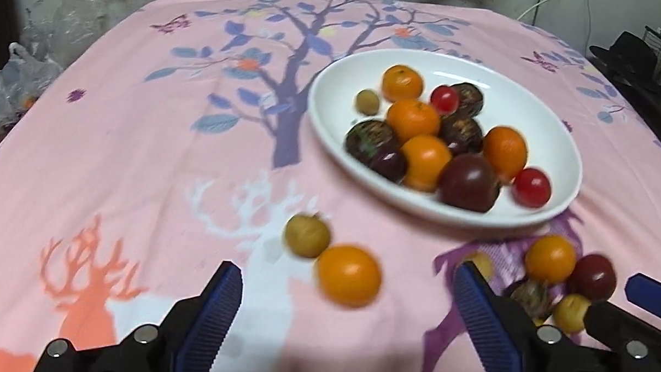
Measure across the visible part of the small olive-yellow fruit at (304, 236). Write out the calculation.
Physical size ≈ 2.8 cm
Opposite edges: (290, 251), (322, 219)
Size in the image = √((322 − 290)² + (251 − 219)²) = 45 px
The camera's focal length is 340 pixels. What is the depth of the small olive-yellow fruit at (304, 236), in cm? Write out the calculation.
Distance = focal length × physical size ÷ size in the image = 340 × 2.8 ÷ 45 = 21.2 cm
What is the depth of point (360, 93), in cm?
30.3
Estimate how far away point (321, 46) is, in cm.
42.3
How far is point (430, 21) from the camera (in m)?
0.524
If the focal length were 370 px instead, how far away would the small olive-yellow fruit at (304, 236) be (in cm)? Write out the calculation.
Distance = focal length × physical size ÷ size in the image = 370 × 2.8 ÷ 45 = 23.0 cm
